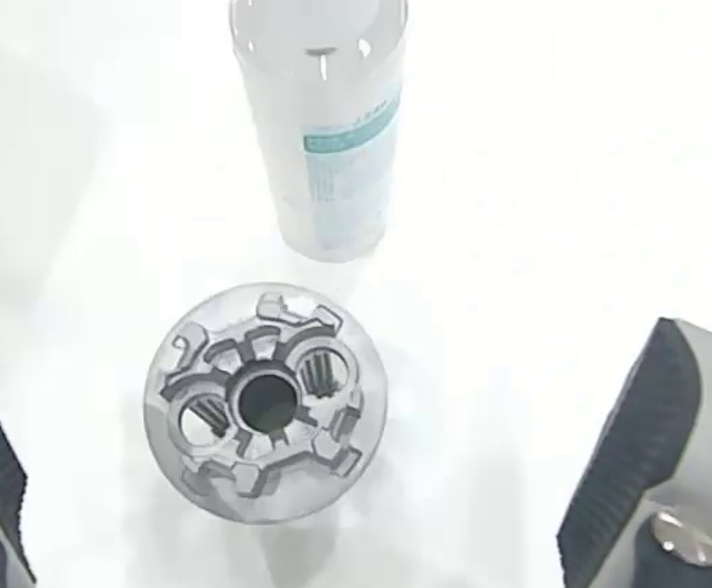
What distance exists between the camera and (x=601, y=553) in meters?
0.09

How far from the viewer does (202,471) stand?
0.501ft

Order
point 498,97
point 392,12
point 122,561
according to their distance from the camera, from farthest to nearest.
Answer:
point 498,97 → point 122,561 → point 392,12

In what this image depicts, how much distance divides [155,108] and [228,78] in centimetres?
3.0

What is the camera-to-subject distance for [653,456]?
87 millimetres

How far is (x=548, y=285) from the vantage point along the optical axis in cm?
22.2

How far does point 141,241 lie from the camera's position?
0.753ft

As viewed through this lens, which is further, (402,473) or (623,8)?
(623,8)

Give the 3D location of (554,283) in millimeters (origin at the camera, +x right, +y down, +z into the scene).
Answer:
(64, -1, 222)

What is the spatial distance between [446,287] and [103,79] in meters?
0.15

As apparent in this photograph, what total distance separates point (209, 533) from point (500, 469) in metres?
0.09

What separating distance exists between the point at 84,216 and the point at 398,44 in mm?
142

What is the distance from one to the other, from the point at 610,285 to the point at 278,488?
0.13 m

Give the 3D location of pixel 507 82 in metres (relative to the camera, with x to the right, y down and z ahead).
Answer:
(0.054, -0.075, 0.245)

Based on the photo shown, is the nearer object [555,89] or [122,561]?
[122,561]

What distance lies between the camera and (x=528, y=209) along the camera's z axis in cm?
23.0

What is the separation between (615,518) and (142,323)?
171 millimetres

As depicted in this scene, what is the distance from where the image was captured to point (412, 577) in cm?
19.6

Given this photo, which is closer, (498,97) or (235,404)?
(235,404)

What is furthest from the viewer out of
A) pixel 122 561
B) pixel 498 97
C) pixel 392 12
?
pixel 498 97

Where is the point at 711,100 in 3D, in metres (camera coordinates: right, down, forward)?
(0.129, -0.069, 0.242)

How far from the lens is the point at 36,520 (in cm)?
20.2

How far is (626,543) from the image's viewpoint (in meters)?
0.08
